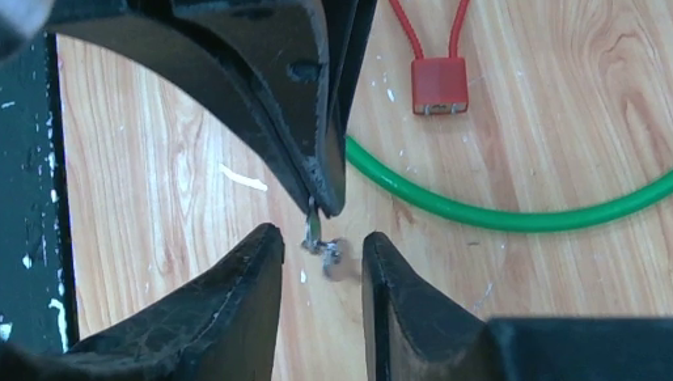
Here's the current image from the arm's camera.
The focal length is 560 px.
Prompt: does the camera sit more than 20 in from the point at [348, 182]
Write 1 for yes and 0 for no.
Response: 0

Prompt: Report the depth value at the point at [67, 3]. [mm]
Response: 95 mm.

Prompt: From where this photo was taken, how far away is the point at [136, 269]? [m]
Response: 0.343 m.

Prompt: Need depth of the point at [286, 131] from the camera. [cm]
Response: 15.1 cm.

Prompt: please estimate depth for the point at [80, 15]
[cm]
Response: 9.6 cm.

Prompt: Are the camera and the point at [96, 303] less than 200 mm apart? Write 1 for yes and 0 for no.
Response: 0

